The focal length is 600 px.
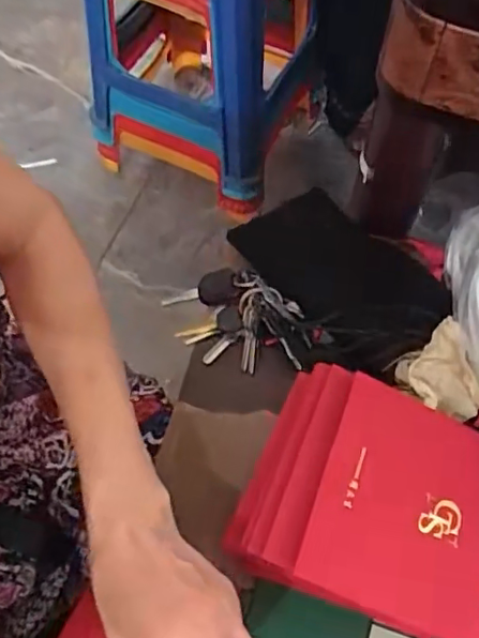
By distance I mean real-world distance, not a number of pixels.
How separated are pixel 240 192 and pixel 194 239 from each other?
0.138 m

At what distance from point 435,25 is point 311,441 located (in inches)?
11.45

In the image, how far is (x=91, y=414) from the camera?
38.0 centimetres

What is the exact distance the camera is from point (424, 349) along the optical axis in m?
0.467

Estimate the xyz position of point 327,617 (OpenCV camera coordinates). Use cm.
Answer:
(6.1, 20.6, 41.3)

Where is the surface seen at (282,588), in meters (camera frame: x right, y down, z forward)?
(0.031, 0.188, 0.420)

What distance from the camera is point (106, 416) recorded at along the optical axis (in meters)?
0.380

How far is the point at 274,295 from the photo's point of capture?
51.4cm

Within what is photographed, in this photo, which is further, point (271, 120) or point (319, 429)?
point (271, 120)

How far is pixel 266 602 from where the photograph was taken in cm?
41.8

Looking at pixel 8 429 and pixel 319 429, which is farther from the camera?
pixel 8 429

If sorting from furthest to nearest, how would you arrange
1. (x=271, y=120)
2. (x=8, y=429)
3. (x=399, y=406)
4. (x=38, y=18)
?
(x=38, y=18) > (x=271, y=120) > (x=8, y=429) > (x=399, y=406)

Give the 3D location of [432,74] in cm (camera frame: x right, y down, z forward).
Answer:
(13.7, -17.3, 42.0)

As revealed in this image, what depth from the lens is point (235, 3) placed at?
85.6 cm

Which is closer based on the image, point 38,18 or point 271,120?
point 271,120

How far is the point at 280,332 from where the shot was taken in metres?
0.502

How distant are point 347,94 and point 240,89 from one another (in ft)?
1.175

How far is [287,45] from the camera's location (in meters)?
1.166

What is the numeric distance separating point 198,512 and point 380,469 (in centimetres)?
14.5

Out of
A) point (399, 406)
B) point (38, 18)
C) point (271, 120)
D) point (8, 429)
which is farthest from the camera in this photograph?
point (38, 18)

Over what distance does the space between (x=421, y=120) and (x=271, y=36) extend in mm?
762

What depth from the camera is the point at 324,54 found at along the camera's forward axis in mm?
1212

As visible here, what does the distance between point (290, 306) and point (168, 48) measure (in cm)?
96.6
